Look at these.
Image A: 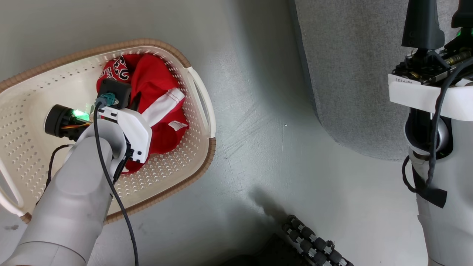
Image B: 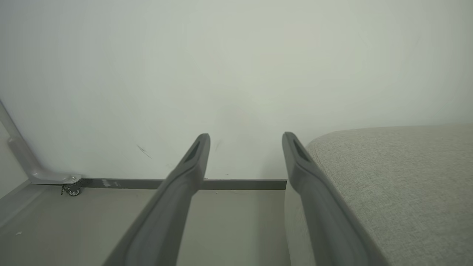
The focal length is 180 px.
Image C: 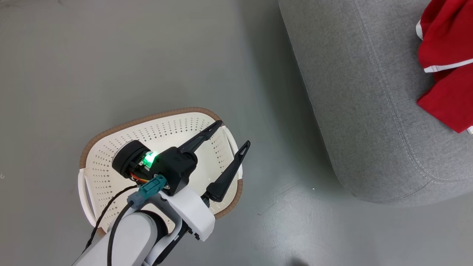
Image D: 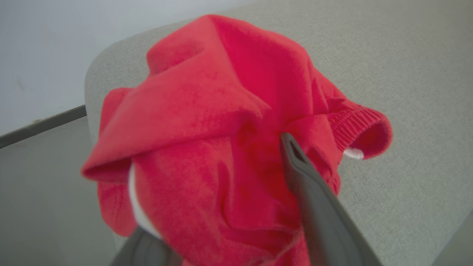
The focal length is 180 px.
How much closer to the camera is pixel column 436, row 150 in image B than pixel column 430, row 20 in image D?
8.7 cm
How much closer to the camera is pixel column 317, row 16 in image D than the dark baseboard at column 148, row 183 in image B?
43.1 cm
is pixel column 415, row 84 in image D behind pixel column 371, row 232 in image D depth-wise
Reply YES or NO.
YES
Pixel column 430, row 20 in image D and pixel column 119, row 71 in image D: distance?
57.8 cm
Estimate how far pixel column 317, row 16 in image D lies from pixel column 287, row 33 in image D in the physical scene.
7.6 cm
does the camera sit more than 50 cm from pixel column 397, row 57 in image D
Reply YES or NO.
NO
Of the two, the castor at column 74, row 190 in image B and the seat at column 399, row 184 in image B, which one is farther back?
The castor
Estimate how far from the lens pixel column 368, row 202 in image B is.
20.6 cm
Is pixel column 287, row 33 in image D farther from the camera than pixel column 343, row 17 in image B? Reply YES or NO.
NO
